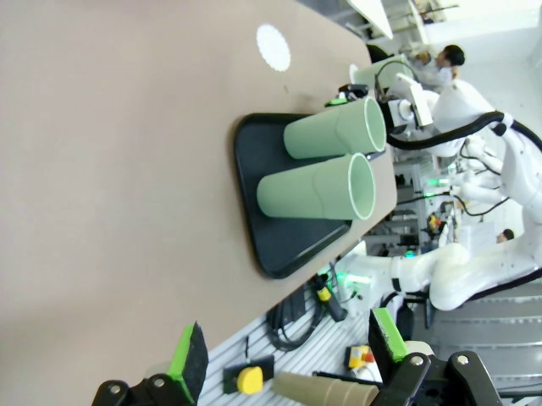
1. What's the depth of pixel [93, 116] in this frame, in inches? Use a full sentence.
Pixel [93, 116] has a depth from the camera of 10.9 in.
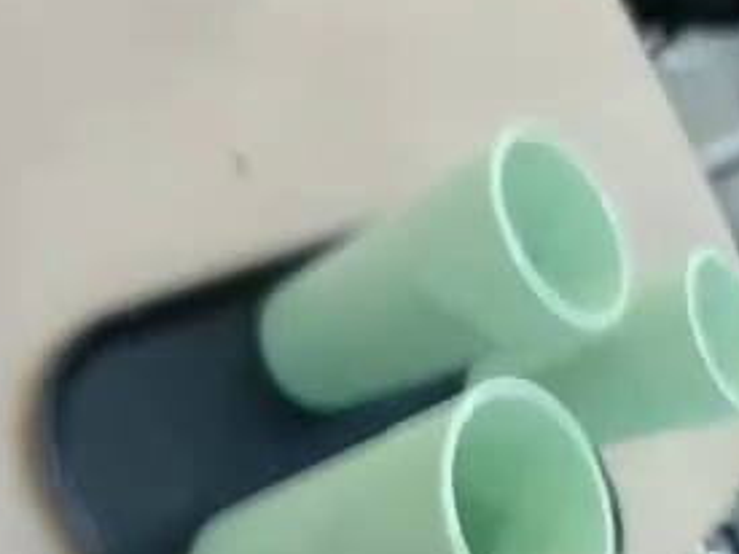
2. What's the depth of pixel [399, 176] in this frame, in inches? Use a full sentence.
Pixel [399, 176] has a depth from the camera of 23.1 in.
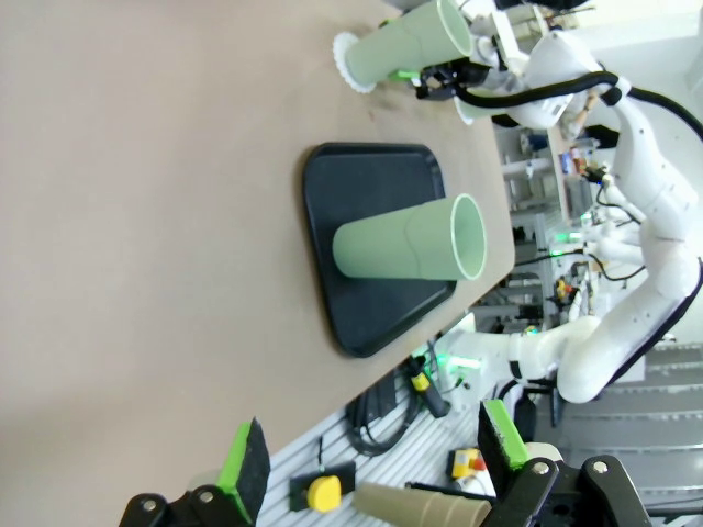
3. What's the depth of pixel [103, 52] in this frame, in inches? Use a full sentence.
Pixel [103, 52] has a depth from the camera of 10.1 in.
